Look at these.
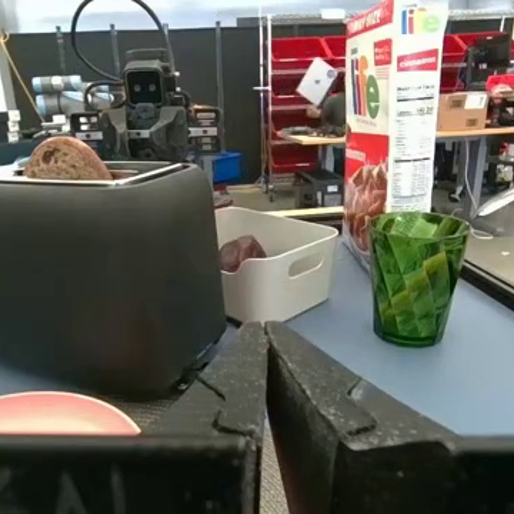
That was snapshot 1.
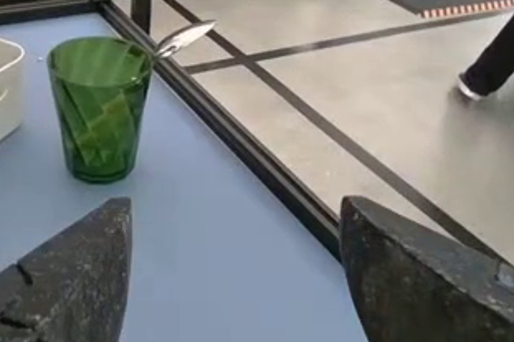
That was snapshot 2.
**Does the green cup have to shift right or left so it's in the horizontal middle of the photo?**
Right.

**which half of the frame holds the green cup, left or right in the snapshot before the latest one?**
Right.

